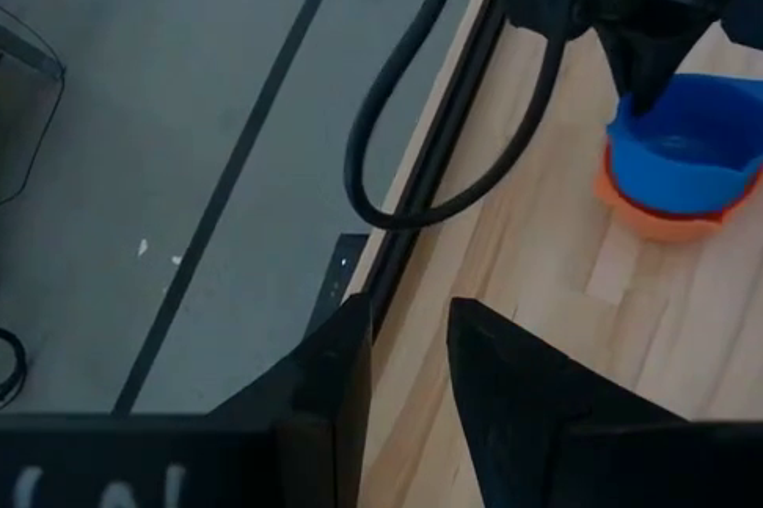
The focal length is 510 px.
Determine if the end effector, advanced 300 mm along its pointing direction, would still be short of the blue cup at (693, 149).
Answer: No.
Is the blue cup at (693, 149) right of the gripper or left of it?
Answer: Right.
